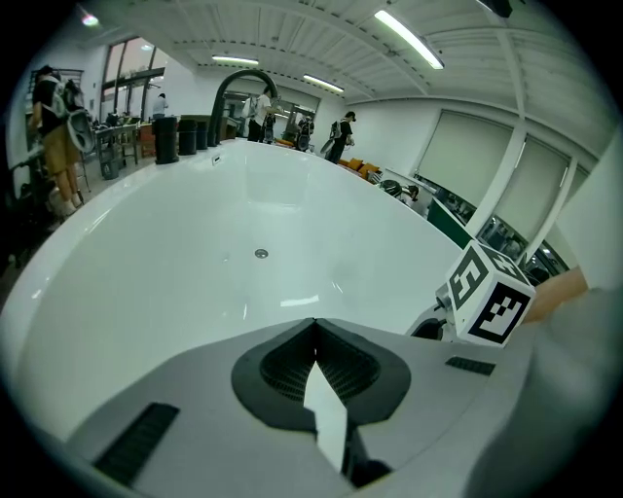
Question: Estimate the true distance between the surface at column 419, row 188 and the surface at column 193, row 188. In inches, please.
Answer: 113.2

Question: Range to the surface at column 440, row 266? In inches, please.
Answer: 13.4

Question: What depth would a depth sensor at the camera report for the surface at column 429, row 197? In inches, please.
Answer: 84.8

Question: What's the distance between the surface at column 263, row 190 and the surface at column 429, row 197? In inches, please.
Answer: 108.3

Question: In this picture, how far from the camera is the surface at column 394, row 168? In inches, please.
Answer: 115.7

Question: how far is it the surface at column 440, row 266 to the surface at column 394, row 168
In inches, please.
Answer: 141.5

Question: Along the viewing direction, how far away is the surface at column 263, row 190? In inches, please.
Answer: 40.4

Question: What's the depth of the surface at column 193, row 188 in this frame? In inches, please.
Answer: 10.3

